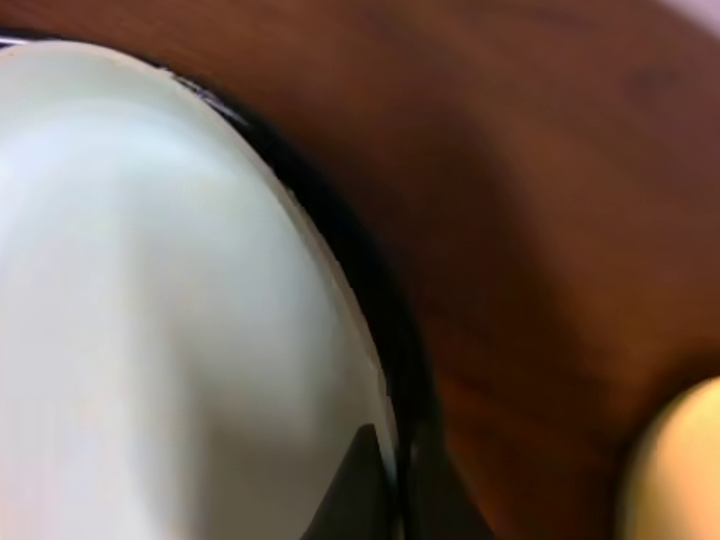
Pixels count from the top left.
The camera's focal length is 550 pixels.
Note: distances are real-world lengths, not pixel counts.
Operator: Next, the distance between the spot at <678, 119> and the spot at <532, 481>. Reply in plain English.
Robot: It comes to 10.3 inches.
Operator: Is the spot at <678, 119> or the spot at <532, 481> the nearer one? Reply in plain English.
Robot: The closer one is the spot at <532, 481>.
Operator: Need the closer of the spot at <185, 393> and the spot at <380, 471> to the camera. Reply in plain English.
Robot: The spot at <380, 471> is nearer.
Operator: which one is more distant the spot at <48, 484> or the spot at <678, 288>
Reply in plain English.
Robot: It would be the spot at <678, 288>.
